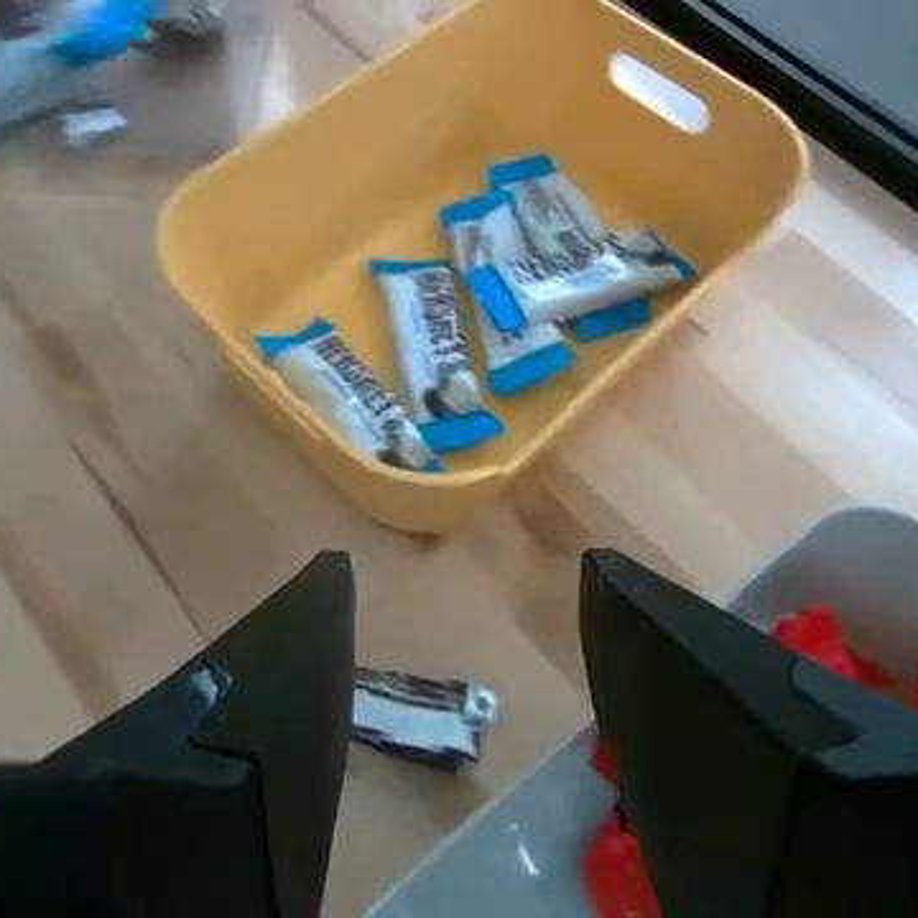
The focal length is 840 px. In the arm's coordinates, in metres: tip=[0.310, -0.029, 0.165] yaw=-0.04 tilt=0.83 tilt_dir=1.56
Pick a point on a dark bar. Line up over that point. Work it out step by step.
Dark bar: at (419, 715)
Spot straight below the gripper: (461, 759)
Gap right in the picture ~ -0.014 m
Gap up in the picture ~ 0.012 m
Picture right, in the arm's axes = (cos(yaw), sin(yaw)) = (cos(-0.04), sin(-0.04)) = (0.999, -0.040)
Picture up, in the arm's axes = (-sin(yaw), cos(yaw)) = (0.040, 0.999)
Move = gap right * picture right + gap up * picture up = -0.014 * (0.999, -0.040) + 0.012 * (0.040, 0.999) = (-0.014, 0.013) m
Goal = tip + move = (0.310, -0.029) + (-0.014, 0.013) = (0.296, -0.016) m
Length of the move = sqrt((-0.014)**2 + 0.013**2) = 0.019 m
Lined up to begin with (within 0.02 m)? 0.019 < 0.02, so yes
